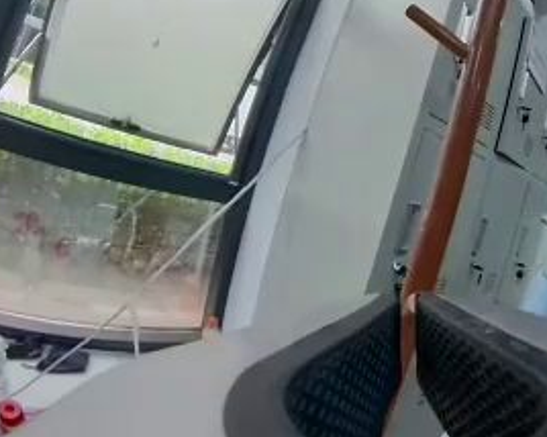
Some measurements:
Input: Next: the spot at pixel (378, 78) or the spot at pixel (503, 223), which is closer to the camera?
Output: spot at pixel (378, 78)
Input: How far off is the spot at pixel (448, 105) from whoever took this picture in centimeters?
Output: 53.3
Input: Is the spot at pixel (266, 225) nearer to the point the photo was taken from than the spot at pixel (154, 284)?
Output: Yes
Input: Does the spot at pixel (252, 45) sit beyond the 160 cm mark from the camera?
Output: No
